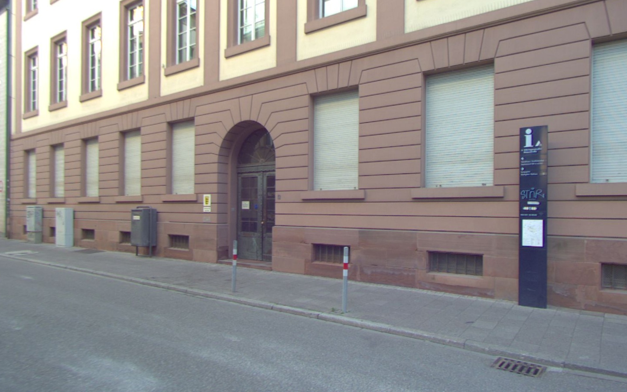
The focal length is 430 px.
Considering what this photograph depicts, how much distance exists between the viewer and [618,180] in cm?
669

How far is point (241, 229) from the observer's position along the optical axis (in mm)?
12172

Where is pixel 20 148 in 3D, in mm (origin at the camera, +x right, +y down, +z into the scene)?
(-13667, -2131, 19481)

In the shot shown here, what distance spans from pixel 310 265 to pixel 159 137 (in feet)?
22.0

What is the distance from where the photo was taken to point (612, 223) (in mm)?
6732

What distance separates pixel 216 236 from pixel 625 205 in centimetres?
892

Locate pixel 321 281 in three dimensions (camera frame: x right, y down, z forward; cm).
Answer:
(16, 171, 892)

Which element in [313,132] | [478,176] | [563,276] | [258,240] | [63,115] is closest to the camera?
[563,276]

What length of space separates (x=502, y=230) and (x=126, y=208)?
11.8m

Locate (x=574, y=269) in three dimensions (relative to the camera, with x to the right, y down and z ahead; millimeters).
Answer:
(4104, 1119, 6945)

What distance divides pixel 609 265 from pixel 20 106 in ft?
75.0

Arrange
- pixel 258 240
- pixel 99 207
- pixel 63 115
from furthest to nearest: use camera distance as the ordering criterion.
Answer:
pixel 63 115
pixel 99 207
pixel 258 240

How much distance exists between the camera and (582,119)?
6.99 metres

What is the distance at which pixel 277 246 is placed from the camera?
10400 mm

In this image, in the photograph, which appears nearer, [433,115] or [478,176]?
[478,176]

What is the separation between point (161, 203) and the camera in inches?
520

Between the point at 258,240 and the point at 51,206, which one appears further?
the point at 51,206

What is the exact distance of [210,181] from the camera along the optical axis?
11.9m

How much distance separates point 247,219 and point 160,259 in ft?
9.24

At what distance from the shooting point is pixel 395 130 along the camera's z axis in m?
8.77

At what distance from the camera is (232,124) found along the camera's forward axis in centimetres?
1147

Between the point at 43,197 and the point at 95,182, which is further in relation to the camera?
the point at 43,197

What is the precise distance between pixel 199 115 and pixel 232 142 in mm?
1292
